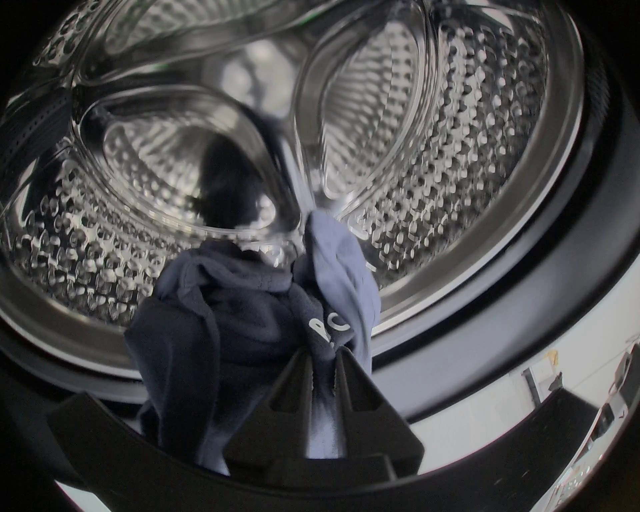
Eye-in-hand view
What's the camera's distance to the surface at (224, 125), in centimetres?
Roughly 15.7 centimetres
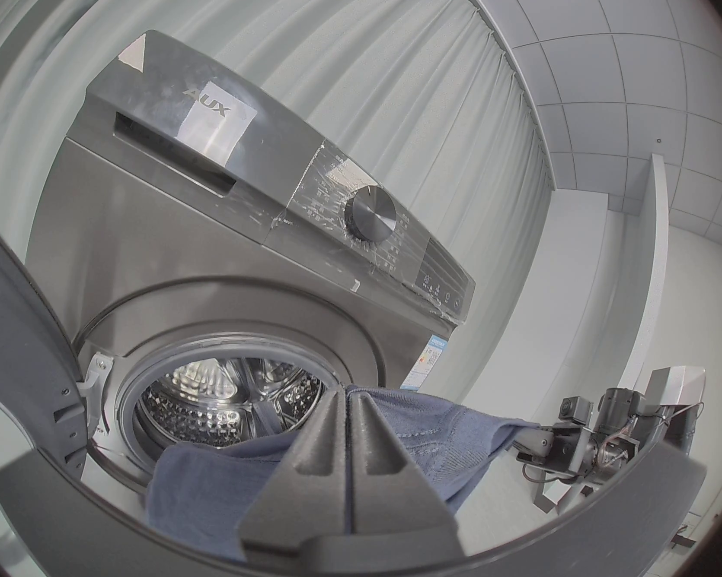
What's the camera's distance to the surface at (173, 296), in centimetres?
Roughly 16.5 centimetres
